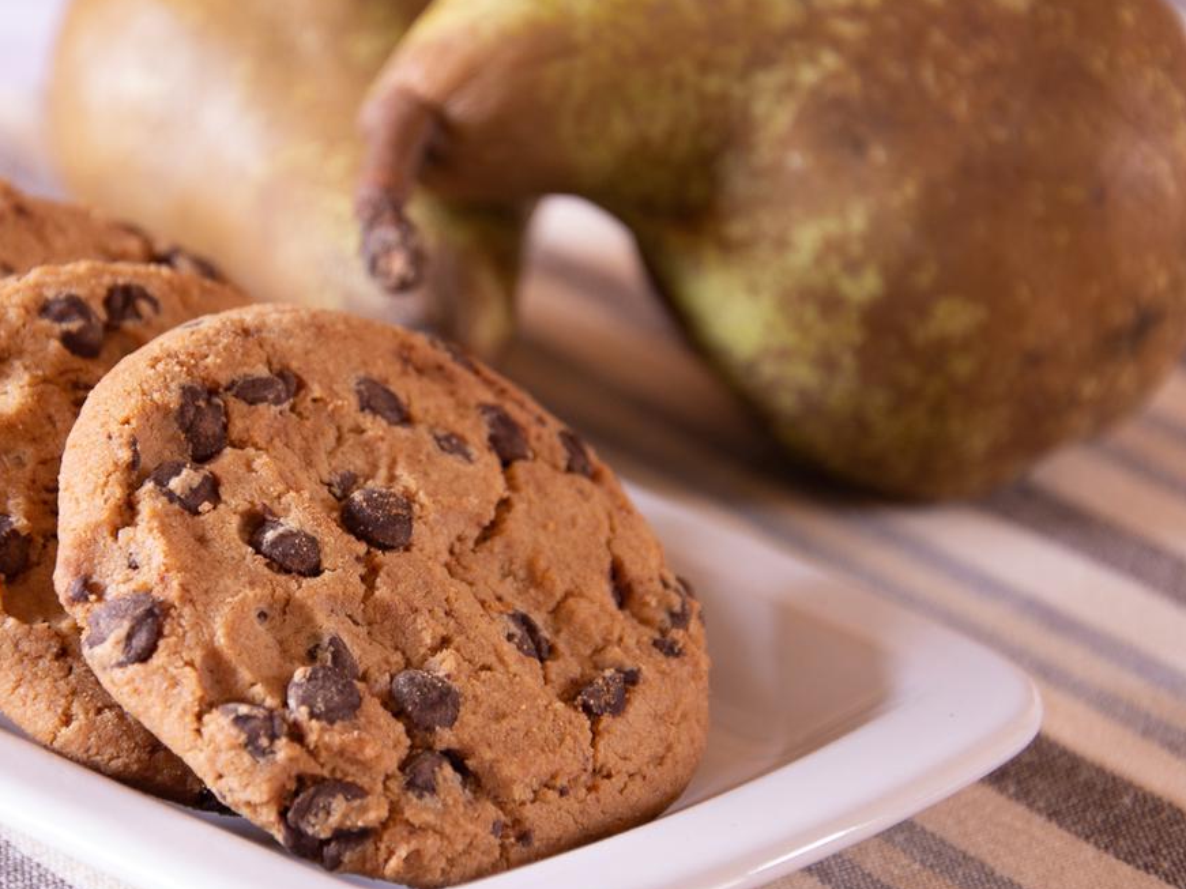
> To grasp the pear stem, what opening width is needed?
About 0.6 cm
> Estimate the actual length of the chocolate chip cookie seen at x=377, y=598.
About 6.4 cm
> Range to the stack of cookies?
About 24.3 cm
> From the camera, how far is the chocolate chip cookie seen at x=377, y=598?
About 24.7 cm
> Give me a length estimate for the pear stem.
About 2.3 cm
